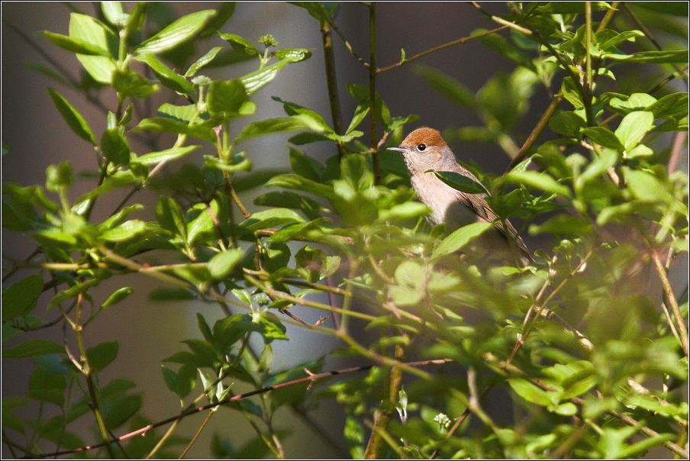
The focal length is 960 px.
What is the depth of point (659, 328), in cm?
73.0
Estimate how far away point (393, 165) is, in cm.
75.1
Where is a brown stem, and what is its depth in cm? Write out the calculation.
Location: (331, 82)
Edges: (324, 20), (340, 158)
Size in pixels = sqrt((340 - 324)**2 + (158 - 20)**2) = 139 px
Actual size ~ 10.6 cm
Distance = focal length * actual size / size in pixels = 960 * 10.6 / 139 = 73.2 cm
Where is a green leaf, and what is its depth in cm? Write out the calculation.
Location: (175, 128)
Edges: (130, 130), (215, 134)
Size in pixels = sqrt((215 - 130)**2 + (134 - 130)**2) = 85 px
Actual size ~ 5.5 cm
Distance = focal length * actual size / size in pixels = 960 * 5.5 / 85 = 62.1 cm
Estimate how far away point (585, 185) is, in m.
0.573
